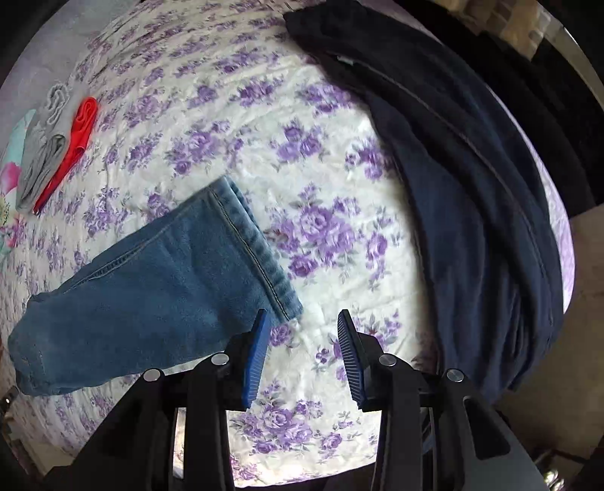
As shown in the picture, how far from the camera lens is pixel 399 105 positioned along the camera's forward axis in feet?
0.606

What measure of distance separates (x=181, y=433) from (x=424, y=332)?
10.06 inches

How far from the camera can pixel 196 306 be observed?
0.177m

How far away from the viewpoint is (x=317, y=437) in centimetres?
15.7

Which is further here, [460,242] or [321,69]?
[321,69]

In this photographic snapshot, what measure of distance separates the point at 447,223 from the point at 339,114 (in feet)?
0.484

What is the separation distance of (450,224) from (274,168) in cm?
16.3

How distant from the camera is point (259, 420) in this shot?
16.2 cm

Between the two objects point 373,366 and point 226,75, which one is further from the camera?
point 226,75

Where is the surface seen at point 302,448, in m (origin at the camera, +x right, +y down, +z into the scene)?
(-0.001, 0.171, 0.156)

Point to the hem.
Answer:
[257,246]

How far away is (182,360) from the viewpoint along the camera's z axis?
0.561 ft

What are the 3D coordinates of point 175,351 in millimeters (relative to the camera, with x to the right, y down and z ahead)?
(-114, 84, 172)

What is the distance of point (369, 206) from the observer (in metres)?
0.184

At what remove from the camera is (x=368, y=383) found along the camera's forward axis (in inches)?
2.69

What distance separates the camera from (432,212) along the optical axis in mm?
172

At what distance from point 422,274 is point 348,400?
11.8 cm

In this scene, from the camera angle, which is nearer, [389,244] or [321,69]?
[389,244]
